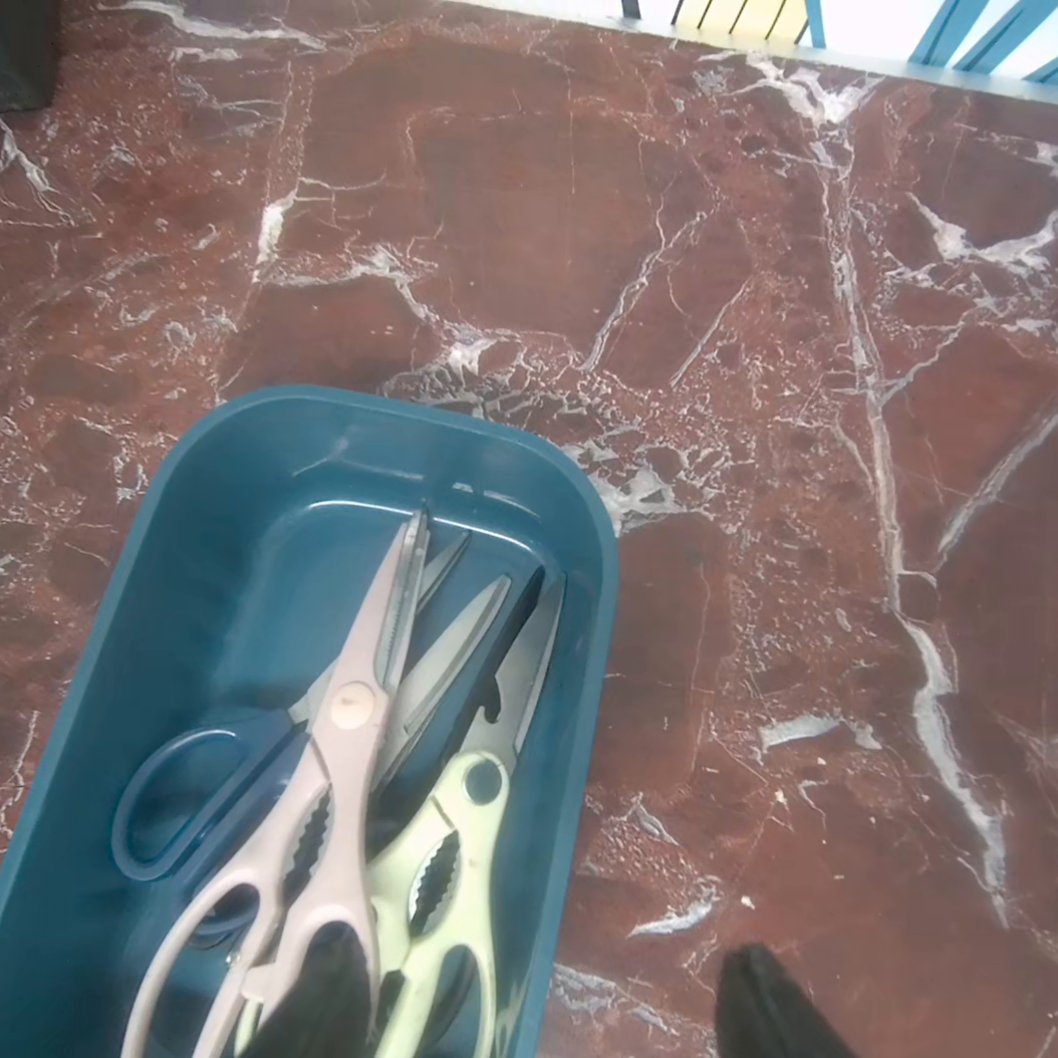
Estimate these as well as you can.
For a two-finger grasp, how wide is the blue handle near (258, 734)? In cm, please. 4.4
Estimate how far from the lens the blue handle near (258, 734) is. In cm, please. 25.3
